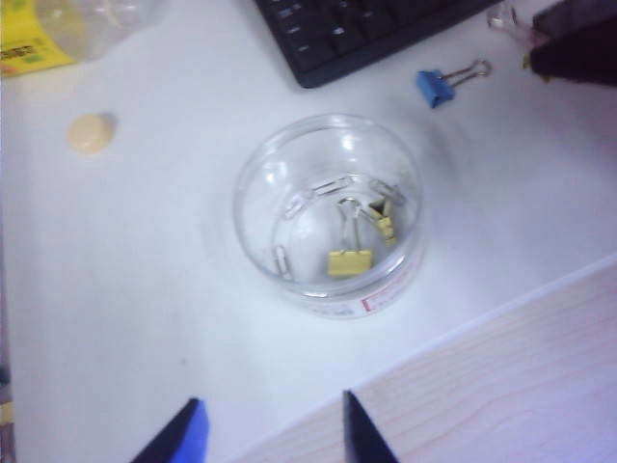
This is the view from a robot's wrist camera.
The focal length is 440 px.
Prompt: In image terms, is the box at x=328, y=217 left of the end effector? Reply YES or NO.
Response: NO

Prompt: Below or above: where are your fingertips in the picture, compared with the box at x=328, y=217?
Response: below

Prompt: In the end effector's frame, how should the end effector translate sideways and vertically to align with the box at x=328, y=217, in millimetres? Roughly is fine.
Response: 15mm to the right, 51mm down

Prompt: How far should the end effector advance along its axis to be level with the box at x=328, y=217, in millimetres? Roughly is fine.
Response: 191mm

